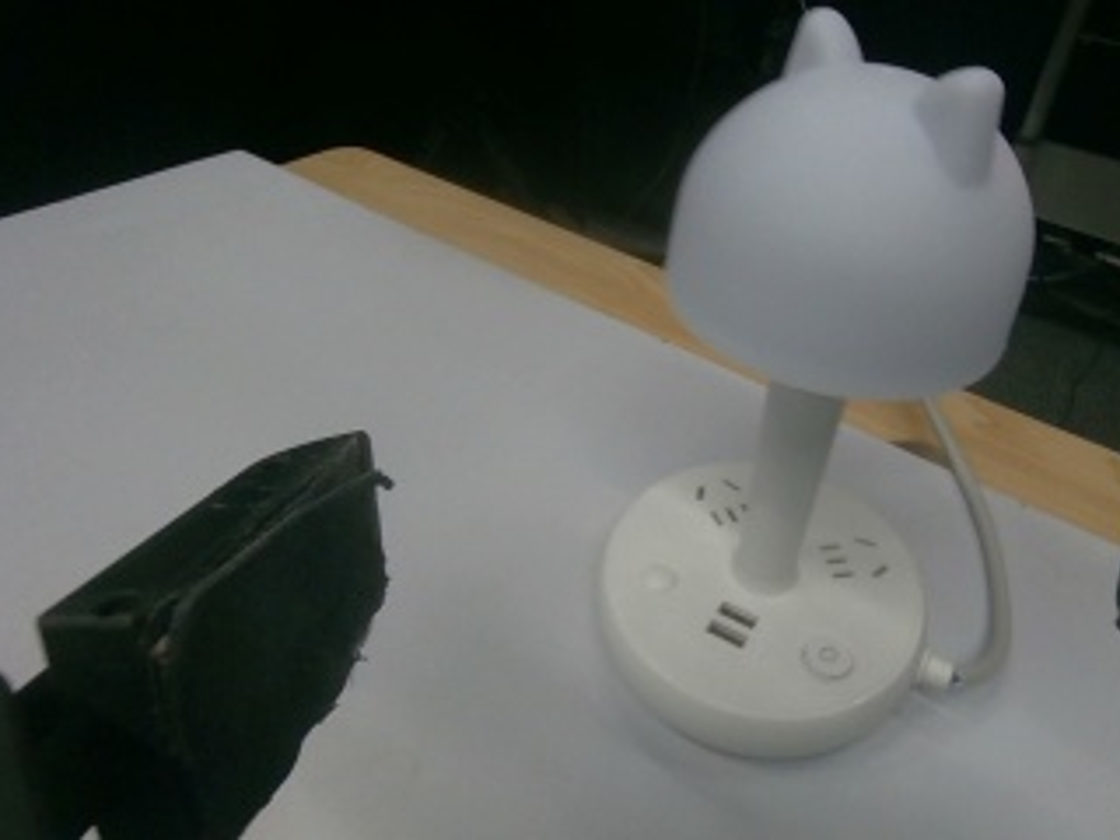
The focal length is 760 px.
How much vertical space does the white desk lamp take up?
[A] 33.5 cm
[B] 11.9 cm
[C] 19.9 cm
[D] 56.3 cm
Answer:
[C] 19.9 cm
